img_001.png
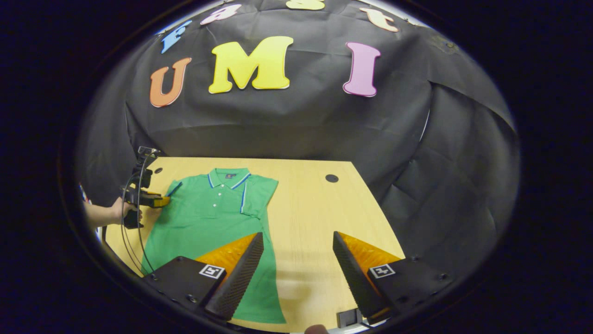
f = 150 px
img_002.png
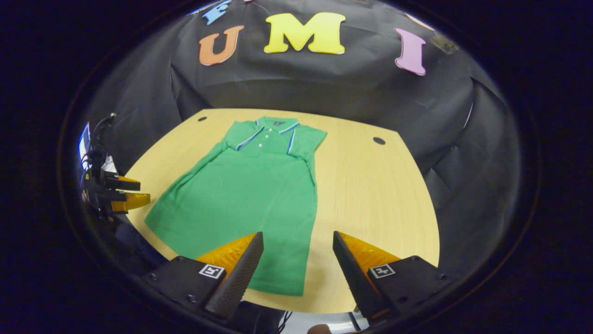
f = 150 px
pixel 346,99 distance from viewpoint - 55.8 centimetres.
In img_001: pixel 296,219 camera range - 40.1 centimetres.
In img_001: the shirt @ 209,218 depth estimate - 36.0 centimetres.
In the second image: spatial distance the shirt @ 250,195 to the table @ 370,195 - 27.9 centimetres.
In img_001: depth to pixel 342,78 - 45.2 centimetres.
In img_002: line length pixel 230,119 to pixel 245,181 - 43.1 centimetres.
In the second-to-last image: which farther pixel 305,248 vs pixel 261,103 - Pixel 261,103.
